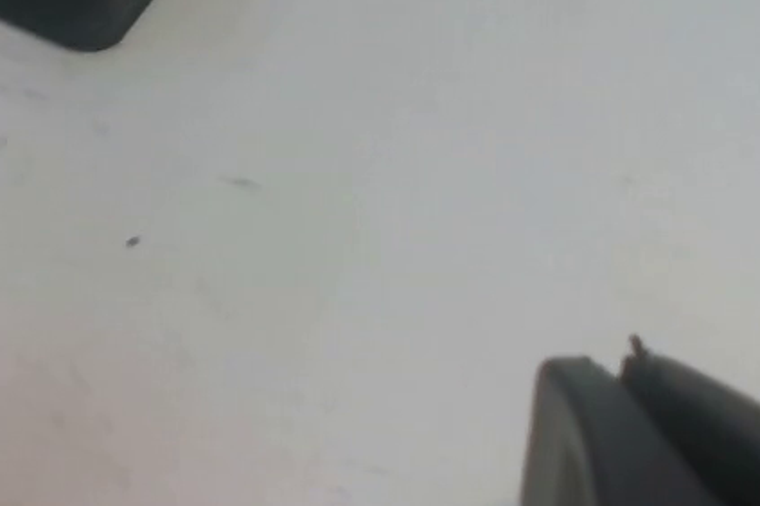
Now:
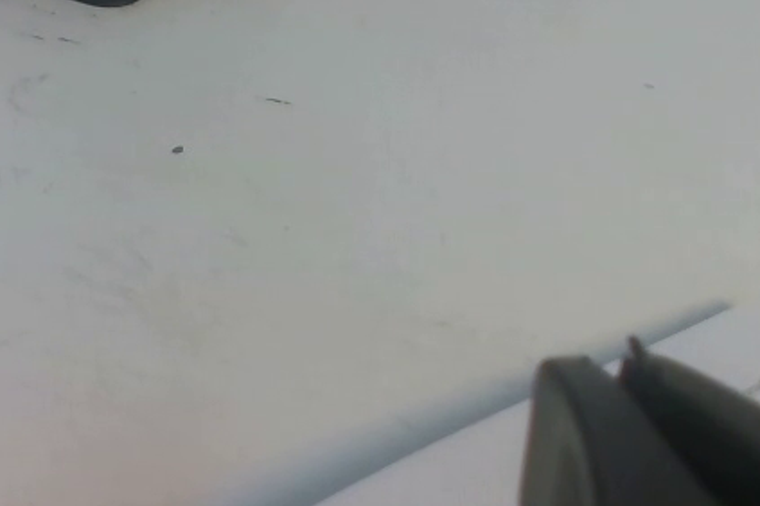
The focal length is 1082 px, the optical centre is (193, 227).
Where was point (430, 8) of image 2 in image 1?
[420, 70]
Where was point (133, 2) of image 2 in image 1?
[108, 47]
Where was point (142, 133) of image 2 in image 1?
[100, 218]
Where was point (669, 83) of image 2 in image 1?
[656, 181]
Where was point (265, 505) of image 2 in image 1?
out of view
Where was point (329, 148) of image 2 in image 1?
[292, 246]
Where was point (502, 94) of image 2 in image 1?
[480, 186]
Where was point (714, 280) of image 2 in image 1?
hidden
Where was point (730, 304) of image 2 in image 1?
hidden
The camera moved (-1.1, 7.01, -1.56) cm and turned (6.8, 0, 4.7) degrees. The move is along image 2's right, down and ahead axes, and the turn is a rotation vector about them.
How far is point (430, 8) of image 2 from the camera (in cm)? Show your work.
In image 1: (420, 70)
Lens distortion: small
With the camera's turn undone = (420, 70) rotated by (-6.8, 0, -4.7) degrees = (409, 182)
Parallax in y = 182 - 8 = 174 px
Pixels from centre = 182 - 227 = -45 px
Depth = (focal length * move down - pixels from centre * move ahead) / parallax = (1082 * 7.01 - (-45) * (-1.56)) / 174 = (7584.82 - 70.2) / 174 = 7514.62 / 174 = 43.2 cm
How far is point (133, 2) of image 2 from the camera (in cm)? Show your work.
In image 1: (108, 47)
Lens distortion: small
With the camera's turn undone = (108, 47) rotated by (-6.8, 0, -4.7) degrees = (100, 184)
Parallax in y = 184 - 2 = 182 px
Pixels from centre = 184 - 227 = -43 px
Depth = (focal length * move down - pixels from centre * move ahead) / parallax = (1082 * 7.01 - (-43) * (-1.56)) / 182 = (7584.82 - 67.08) / 182 = 7517.74 / 182 = 41.3 cm
